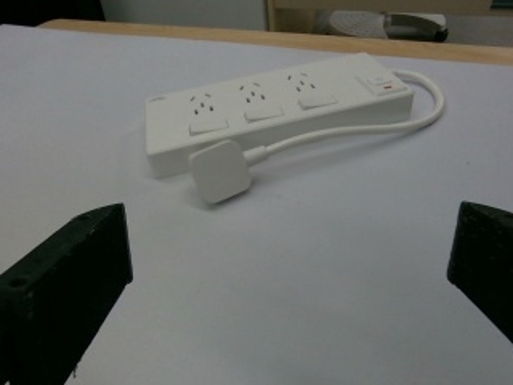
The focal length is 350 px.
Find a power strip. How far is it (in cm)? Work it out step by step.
Location: (254, 109)
Edge pixels: (147, 139), (400, 80)
Apparent span = √((400 − 147)² + (139 − 80)²) = 260 px
Real span ≈ 20.7 cm
Depth = focal length × real span ÷ apparent span = 350 × 20.7 ÷ 260 = 27.9 cm
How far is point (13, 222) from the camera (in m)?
0.251
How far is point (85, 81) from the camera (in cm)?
41.0
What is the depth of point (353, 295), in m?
0.183
